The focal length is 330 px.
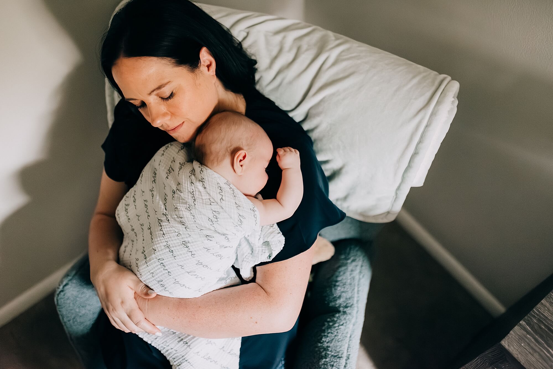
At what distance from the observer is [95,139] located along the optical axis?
1.31 meters

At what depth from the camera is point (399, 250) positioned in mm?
1588

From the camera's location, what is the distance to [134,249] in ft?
2.71

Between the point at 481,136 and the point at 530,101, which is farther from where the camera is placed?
the point at 481,136

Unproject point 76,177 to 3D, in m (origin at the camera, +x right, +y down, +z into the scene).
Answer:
(-0.79, -0.03, 1.32)

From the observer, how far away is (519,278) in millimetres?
1183

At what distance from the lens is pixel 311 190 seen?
2.61ft

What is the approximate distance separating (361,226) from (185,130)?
600 mm

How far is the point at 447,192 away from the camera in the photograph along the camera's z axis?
1.32m

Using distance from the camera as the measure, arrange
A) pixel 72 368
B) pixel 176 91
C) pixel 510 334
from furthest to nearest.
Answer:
pixel 72 368 > pixel 176 91 > pixel 510 334

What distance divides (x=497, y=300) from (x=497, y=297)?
0.06 ft

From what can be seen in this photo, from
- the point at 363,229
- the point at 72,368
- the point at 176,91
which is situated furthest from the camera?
the point at 72,368

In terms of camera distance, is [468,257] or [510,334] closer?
[510,334]

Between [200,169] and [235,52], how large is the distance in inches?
15.2

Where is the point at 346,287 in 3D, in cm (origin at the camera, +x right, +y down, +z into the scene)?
(20, 29, 95)

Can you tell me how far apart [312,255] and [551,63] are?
0.78m

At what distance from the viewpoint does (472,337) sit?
4.34 feet

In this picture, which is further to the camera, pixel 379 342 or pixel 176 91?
pixel 379 342

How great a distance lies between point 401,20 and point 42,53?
1180mm

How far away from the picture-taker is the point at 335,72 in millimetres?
887

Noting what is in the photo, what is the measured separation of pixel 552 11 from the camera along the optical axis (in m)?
0.81

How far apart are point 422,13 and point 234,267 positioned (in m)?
1.00

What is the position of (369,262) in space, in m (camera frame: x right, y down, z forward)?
(0.29, 0.24, 1.04)
